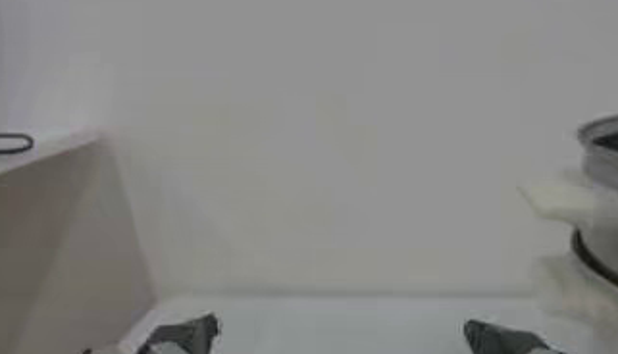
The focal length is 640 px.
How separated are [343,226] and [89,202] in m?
0.32

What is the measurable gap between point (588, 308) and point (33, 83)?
666 millimetres

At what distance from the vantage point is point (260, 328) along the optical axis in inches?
25.93

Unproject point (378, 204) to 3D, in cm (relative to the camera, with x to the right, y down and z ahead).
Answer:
(7.7, 3.1, 70.1)

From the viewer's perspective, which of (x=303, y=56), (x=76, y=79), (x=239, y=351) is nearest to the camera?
(x=239, y=351)

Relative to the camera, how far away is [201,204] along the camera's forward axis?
2.449 ft

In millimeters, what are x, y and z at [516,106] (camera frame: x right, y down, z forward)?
(216, -73, 654)

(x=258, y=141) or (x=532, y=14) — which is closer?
(x=532, y=14)

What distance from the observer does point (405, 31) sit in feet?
2.19

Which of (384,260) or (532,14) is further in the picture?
(384,260)

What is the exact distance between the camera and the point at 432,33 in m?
0.66

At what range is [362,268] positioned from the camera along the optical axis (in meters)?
0.72

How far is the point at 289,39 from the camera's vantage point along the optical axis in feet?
2.27

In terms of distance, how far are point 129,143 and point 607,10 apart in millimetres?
540

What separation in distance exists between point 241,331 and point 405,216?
0.21m

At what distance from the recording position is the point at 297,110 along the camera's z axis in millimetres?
704

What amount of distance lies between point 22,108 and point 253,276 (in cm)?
34.8

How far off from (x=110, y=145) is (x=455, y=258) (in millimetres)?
422

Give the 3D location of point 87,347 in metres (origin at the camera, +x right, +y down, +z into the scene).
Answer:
(-0.285, 0.219, 0.819)

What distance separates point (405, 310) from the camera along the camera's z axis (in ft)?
2.19

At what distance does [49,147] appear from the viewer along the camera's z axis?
24.81 inches

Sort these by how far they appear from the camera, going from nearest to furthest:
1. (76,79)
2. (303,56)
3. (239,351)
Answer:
(239,351), (303,56), (76,79)

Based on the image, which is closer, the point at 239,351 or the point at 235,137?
the point at 239,351
